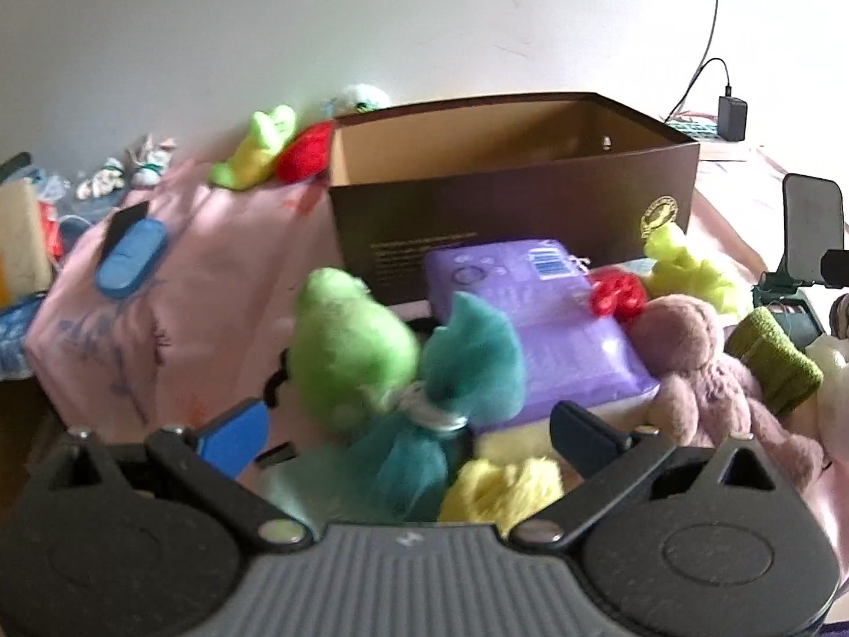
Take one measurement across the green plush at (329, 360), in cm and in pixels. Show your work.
Real size ≈ 7.1 cm
Endpoints: (297, 394), (383, 305)
Size in pixels = √((383 - 297)² + (394 - 305)²) = 124 px
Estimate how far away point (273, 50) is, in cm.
66.4
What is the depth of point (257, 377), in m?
0.32
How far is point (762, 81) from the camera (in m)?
0.65
